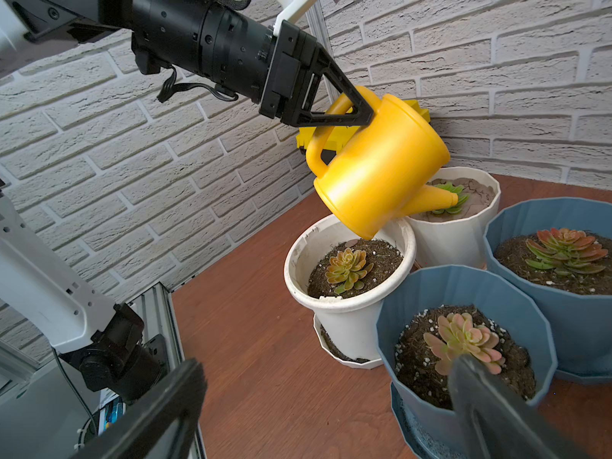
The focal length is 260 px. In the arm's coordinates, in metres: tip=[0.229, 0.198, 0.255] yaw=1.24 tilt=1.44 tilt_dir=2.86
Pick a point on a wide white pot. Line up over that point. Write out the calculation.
Wide white pot: at (348, 325)
Spot straight below the gripper: below the image
Offset right in the image ≈ -0.037 m
Offset up in the image ≈ 0.135 m
Image right, in the arm's axes = (cos(yaw), sin(yaw)) = (cos(1.24), sin(1.24)) = (0.325, 0.946)
Image up, in the arm's axes = (-sin(yaw), cos(yaw)) = (-0.946, 0.325)
Move = offset right · image right + offset up · image up = -0.037 · (0.325, 0.946) + 0.135 · (-0.946, 0.325) = (-0.140, 0.009) m
New position = tip + move = (0.229, 0.198) + (-0.140, 0.009) = (0.089, 0.207) m
Distance to move = √((-0.140)² + 0.009²) = 0.140 m
Lined up already (within 0.02 m)? 0.140 ≥ 0.02, so no
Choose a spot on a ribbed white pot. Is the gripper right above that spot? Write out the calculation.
Ribbed white pot: at (451, 238)
Spot straight below the gripper: below the image
Offset right in the image ≈ 0.111 m
Offset up in the image ≈ 0.223 m
Image right, in the arm's axes = (cos(yaw), sin(yaw)) = (cos(1.24), sin(1.24)) = (0.325, 0.946)
Image up, in the arm's axes = (-sin(yaw), cos(yaw)) = (-0.946, 0.325)
Move = offset right · image right + offset up · image up = 0.111 · (0.325, 0.946) + 0.223 · (-0.946, 0.325) = (-0.175, 0.177) m
New position = tip + move = (0.229, 0.198) + (-0.175, 0.177) = (0.054, 0.375) m
Distance to move = √((-0.175)² + 0.177²) = 0.249 m
Lined up (within 0.02 m)? 0.249 ≥ 0.02, so no
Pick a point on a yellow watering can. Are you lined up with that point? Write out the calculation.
Yellow watering can: at (380, 171)
Spot straight below the gripper: below the image
Offset right in the image ≈ 0.042 m
Offset up in the image ≈ 0.190 m
Image right, in the arm's axes = (cos(yaw), sin(yaw)) = (cos(1.24), sin(1.24)) = (0.325, 0.946)
Image up, in the arm's axes = (-sin(yaw), cos(yaw)) = (-0.946, 0.325)
Move = offset right · image right + offset up · image up = 0.042 · (0.325, 0.946) + 0.190 · (-0.946, 0.325) = (-0.166, 0.101) m
New position = tip + move = (0.229, 0.198) + (-0.166, 0.101) = (0.063, 0.299) m
Distance to move = √((-0.166)² + 0.101²) = 0.194 m
Lined up (within 0.02 m)? 0.194 ≥ 0.02, so no
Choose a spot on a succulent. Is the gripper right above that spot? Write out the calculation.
Succulent: at (348, 268)
Spot straight below the gripper: below the image
Offset right in the image ≈ -0.026 m
Offset up in the image ≈ 0.200 m
Image right, in the arm's axes = (cos(yaw), sin(yaw)) = (cos(1.24), sin(1.24)) = (0.325, 0.946)
Image up, in the arm's axes = (-sin(yaw), cos(yaw)) = (-0.946, 0.325)
Move = offset right · image right + offset up · image up = -0.026 · (0.325, 0.946) + 0.200 · (-0.946, 0.325) = (-0.198, 0.040) m
New position = tip + move = (0.229, 0.198) + (-0.198, 0.040) = (0.031, 0.238) m
Distance to move = √((-0.198)² + 0.040²) = 0.202 m
Lined up (within 0.02 m)? 0.202 ≥ 0.02, so no
